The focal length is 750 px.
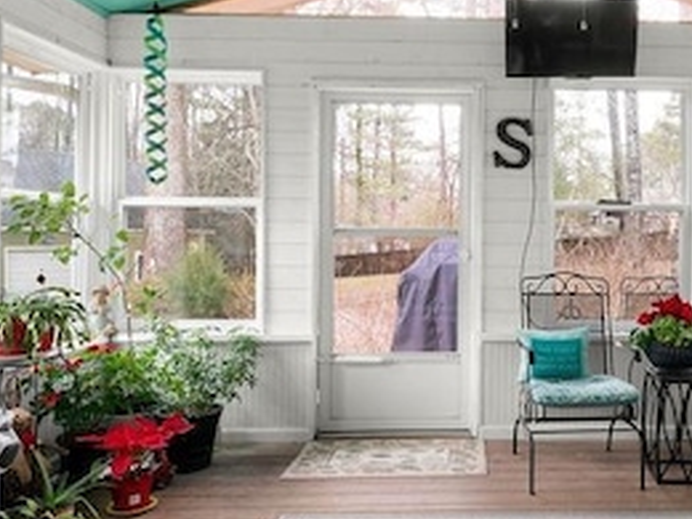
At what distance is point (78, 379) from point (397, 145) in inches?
80.3

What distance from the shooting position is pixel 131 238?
14.1 ft

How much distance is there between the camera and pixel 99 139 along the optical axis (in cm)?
458

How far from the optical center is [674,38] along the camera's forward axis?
13.0 ft

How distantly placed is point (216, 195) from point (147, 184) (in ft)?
1.27

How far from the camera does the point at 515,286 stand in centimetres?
421

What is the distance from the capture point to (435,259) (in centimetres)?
441

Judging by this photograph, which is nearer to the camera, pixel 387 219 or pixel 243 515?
pixel 243 515

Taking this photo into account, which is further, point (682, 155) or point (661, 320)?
point (682, 155)

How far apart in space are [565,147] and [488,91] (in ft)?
1.83

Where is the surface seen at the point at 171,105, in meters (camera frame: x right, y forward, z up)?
(-0.96, 4.61, 0.90)

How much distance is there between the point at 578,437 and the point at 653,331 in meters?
1.04

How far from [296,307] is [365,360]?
51cm

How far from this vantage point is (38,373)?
11.3 feet

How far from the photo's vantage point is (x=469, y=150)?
14.1 feet

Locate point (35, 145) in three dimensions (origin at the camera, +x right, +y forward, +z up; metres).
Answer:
(-1.49, 4.14, 0.58)

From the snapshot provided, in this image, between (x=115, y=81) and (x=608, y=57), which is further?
(x=115, y=81)

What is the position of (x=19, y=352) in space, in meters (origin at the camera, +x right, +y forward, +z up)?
(-1.22, 3.29, -0.35)

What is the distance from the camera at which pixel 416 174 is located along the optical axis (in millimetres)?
4413

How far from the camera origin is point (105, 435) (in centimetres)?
351

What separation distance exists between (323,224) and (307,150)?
0.44 m
